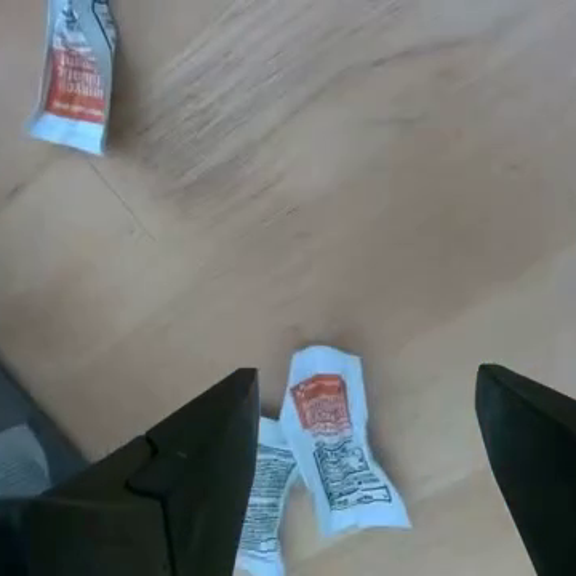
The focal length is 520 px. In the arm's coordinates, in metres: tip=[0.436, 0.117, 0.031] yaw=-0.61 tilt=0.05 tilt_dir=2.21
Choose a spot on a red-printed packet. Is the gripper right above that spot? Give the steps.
Red-printed packet: at (68, 122)
Going straight down, the gripper lands at: (359, 325)
Gap right in the image: about -0.072 m
Gap up in the image: about 0.052 m
Image right, in the arm's axes = (cos(yaw), sin(yaw)) = (cos(-0.61), sin(-0.61)) = (0.820, -0.573)
Image up, in the arm's axes = (-sin(yaw), cos(yaw)) = (0.573, 0.820)
Move = gap right * image right + gap up * image up = -0.072 * (0.820, -0.573) + 0.052 * (0.573, 0.820) = (-0.029, 0.084) m
Goal = tip + move = (0.436, 0.117) + (-0.029, 0.084) = (0.407, 0.201) m
Distance to move = sqrt((-0.029)^2 + 0.084^2) = 0.089 m
Lined up (within 0.02 m)? 0.089 >= 0.02, so no
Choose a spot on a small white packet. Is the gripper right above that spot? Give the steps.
Small white packet: at (324, 416)
Going straight down, the gripper lands at: (359, 325)
Gap right in the image: about -0.009 m
Gap up in the image: about -0.027 m
Image right, in the arm's axes = (cos(yaw), sin(yaw)) = (cos(-0.61), sin(-0.61)) = (0.820, -0.573)
Image up, in the arm's axes = (-sin(yaw), cos(yaw)) = (0.573, 0.820)
Move = gap right * image right + gap up * image up = -0.009 * (0.820, -0.573) + (-0.027) * (0.573, 0.820) = (-0.023, -0.017) m
Goal = tip + move = (0.436, 0.117) + (-0.023, -0.017) = (0.413, 0.100) m
Distance to move = sqrt((-0.023)^2 + (-0.017)^2) = 0.029 m
Lined up (within 0.02 m)? 0.029 >= 0.02, so no
